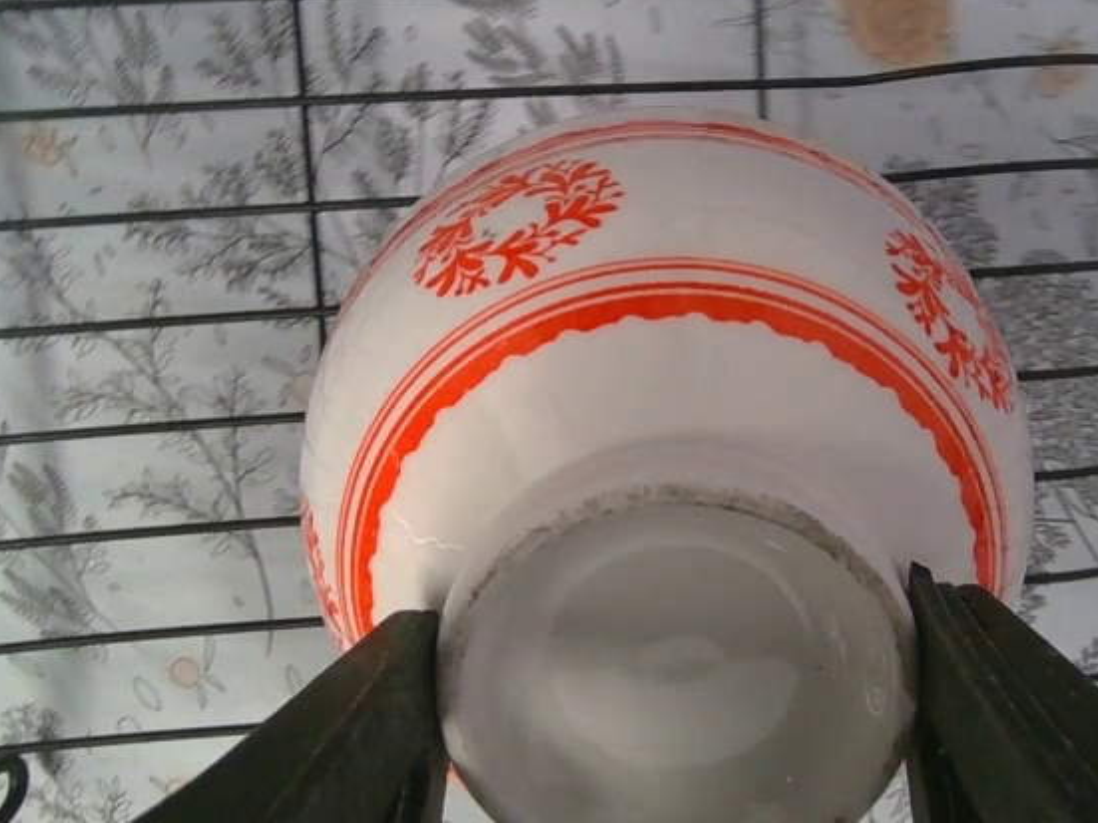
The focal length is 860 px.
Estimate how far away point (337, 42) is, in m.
0.23
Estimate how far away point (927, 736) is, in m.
0.09
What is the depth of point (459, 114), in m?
0.24
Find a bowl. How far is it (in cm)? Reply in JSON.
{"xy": [666, 445], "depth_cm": 8.6}
